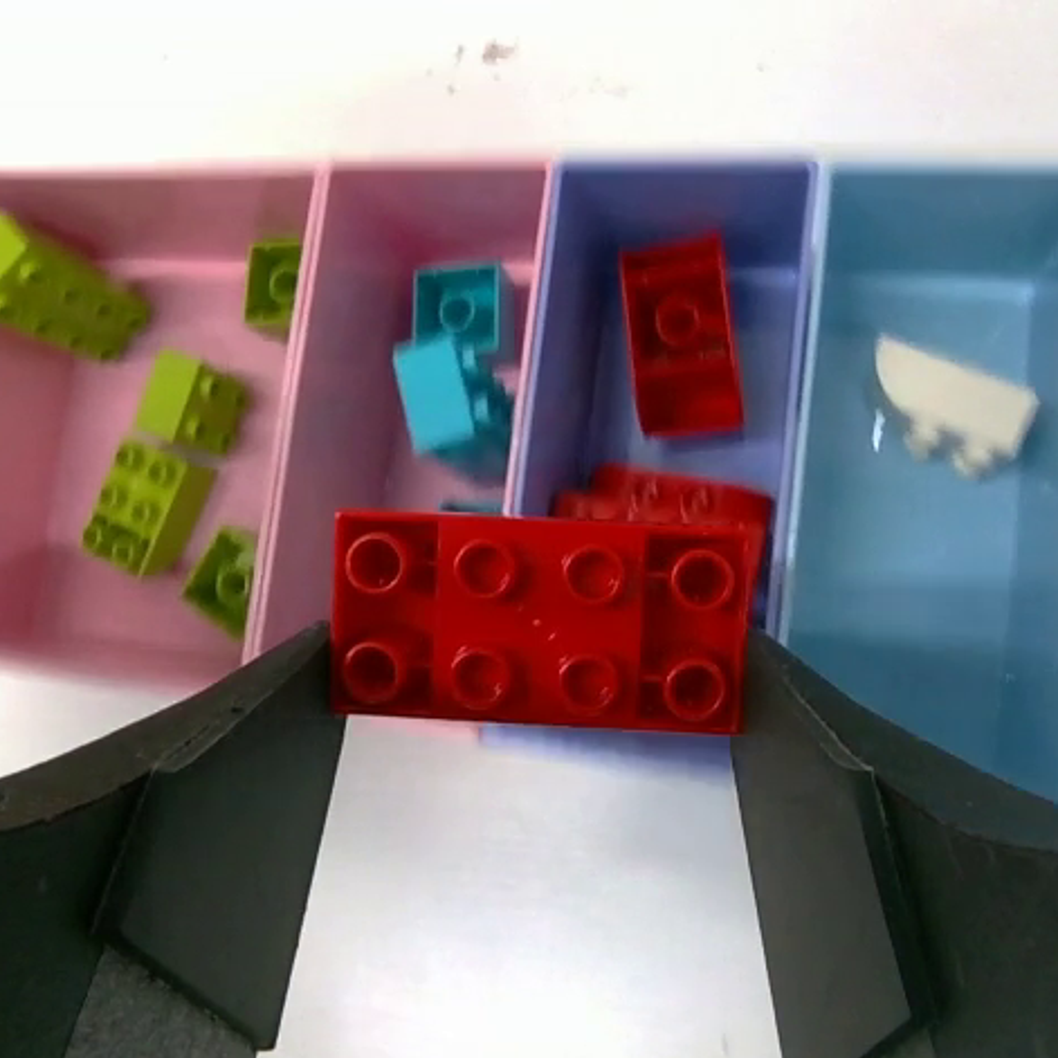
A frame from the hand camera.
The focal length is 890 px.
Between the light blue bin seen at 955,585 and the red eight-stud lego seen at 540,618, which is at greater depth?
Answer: The light blue bin is the more distant one.
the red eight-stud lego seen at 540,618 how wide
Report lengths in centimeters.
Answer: I'd say 3.1 centimeters.
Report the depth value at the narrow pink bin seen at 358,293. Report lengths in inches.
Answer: I'd estimate 11.5 inches.
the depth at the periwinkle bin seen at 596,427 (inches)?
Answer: Depth: 12.2 inches.
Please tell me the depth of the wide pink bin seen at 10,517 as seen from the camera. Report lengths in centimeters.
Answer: Looks like 34.2 centimeters.
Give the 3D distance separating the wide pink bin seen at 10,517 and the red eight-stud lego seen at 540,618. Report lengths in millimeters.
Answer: Close to 302 millimeters.
